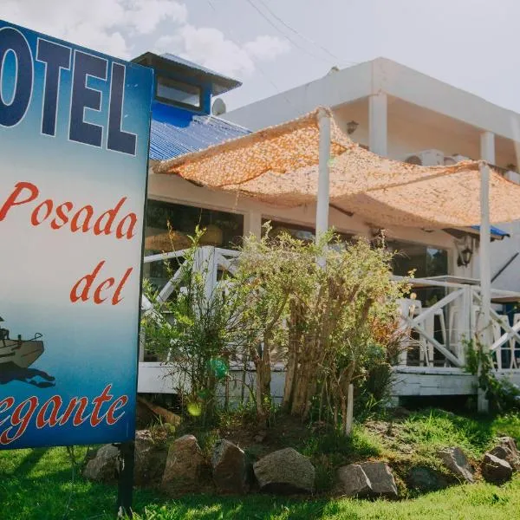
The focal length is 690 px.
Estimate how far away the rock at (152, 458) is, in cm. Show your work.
Endpoints: (148, 430), (145, 486)
Actual size ≈ 39.3 cm
Apparent size = √((148 − 145)² + (486 − 430)²) = 56 px
Depth = focal length × actual size / apparent size = 690 × 39.3 / 56 = 484.2 cm
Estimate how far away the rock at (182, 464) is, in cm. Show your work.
Endpoints: (188, 434), (177, 495)
Actual size ≈ 40.3 cm
Apparent size = √((188 − 177)² + (495 − 434)²) = 62 px
Depth = focal length × actual size / apparent size = 690 × 40.3 / 62 = 448.5 cm
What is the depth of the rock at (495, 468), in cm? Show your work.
Endpoints: (480, 468), (512, 468)
Actual size ≈ 23.2 cm
Apparent size = 512 − 480 = 32 px
Depth = focal length × actual size / apparent size = 690 × 23.2 / 32 = 500.2 cm
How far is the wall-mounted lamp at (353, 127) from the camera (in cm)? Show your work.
Endpoints: (352, 120), (352, 134)
Actual size ≈ 27.9 cm
Apparent size = 134 − 120 = 14 px
Depth = focal length × actual size / apparent size = 690 × 27.9 / 14 = 1375.1 cm
